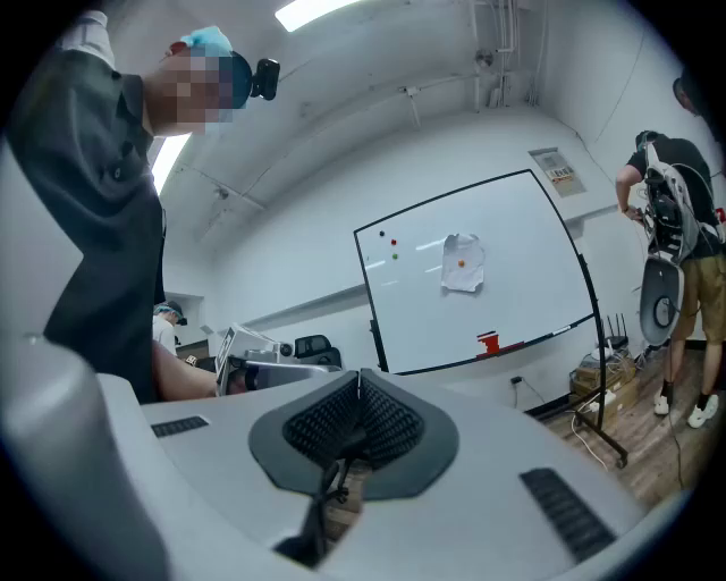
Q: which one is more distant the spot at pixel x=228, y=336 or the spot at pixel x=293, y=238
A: the spot at pixel x=293, y=238
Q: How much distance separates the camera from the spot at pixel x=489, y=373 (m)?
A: 1.10 m
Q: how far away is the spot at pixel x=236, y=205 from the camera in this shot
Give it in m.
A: 2.01 m
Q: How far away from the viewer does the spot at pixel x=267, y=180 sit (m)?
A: 1.84 m
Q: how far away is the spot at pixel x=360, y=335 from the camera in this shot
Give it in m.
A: 1.52 m
